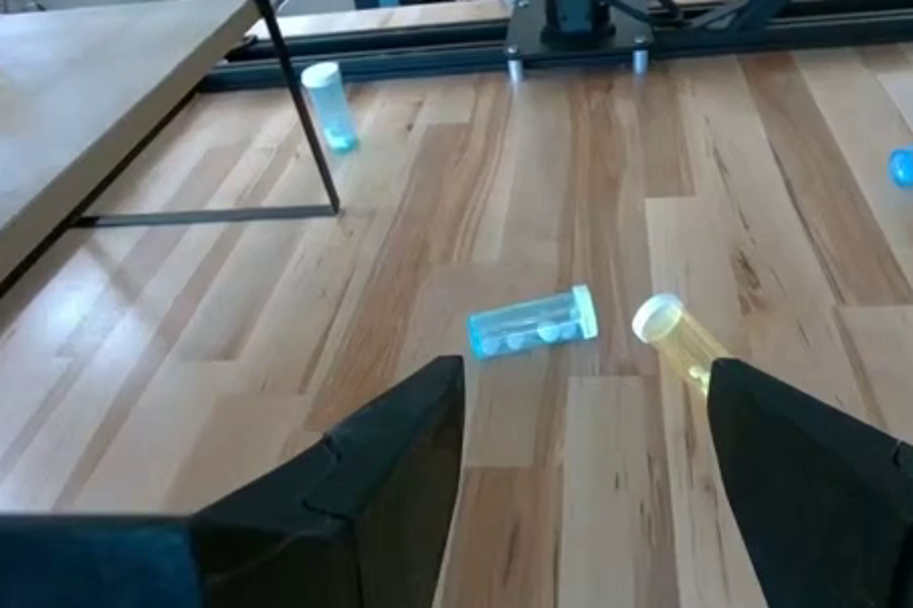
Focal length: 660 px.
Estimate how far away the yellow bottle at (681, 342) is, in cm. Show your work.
Real size ≈ 2.3 cm
Edges: (665, 358), (700, 324)
Apparent size = √((700 − 665)² + (358 − 324)²) = 49 px
Depth = focal length × real size ÷ apparent size = 660 × 2.3 ÷ 49 = 31.0 cm
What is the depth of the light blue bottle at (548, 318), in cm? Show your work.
Real size ≈ 6.3 cm
Edges: (468, 335), (593, 310)
Apparent size = √((593 − 468)² + (335 − 310)²) = 127 px
Depth = focal length × real size ÷ apparent size = 660 × 6.3 ÷ 127 = 32.7 cm
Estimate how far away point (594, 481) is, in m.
0.28
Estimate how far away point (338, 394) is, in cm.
32.6
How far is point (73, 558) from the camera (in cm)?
3.4
